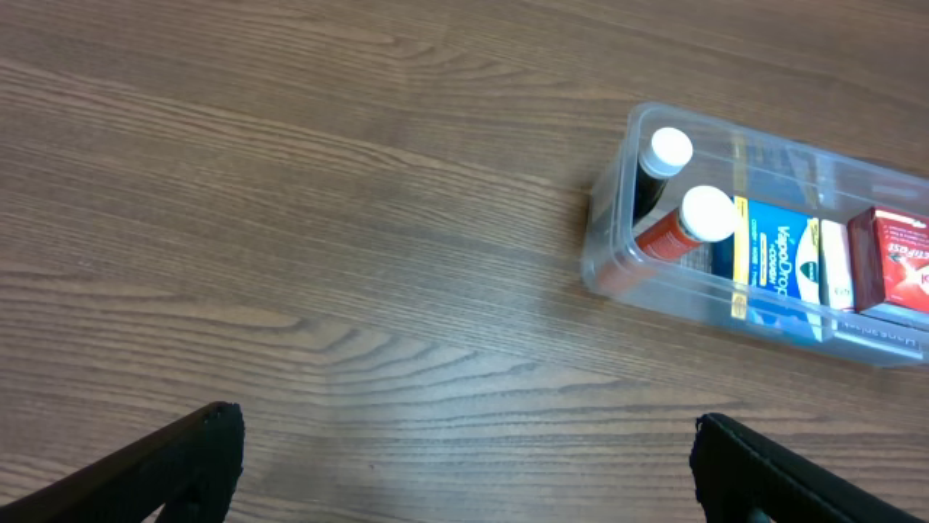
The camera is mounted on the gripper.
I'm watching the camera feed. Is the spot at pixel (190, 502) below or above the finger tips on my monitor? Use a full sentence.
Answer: In the photo, the spot at pixel (190, 502) is below the finger tips.
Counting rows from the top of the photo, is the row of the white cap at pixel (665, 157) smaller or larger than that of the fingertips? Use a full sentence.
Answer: The row number is smaller for the white cap at pixel (665, 157).
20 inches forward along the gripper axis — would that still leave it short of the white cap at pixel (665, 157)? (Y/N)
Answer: N
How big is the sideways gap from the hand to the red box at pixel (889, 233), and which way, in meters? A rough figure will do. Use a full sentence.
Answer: To line the gripper up with the red box at pixel (889, 233), it needs to move 0.34 meters right.
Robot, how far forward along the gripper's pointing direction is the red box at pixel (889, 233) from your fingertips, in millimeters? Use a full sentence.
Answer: Depth-wise, along the approach, the red box at pixel (889, 233) lies in front of the fingers by 279 millimeters.
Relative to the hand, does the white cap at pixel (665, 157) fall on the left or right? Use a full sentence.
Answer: To bring the tool in line with the white cap at pixel (665, 157), nudge it right.
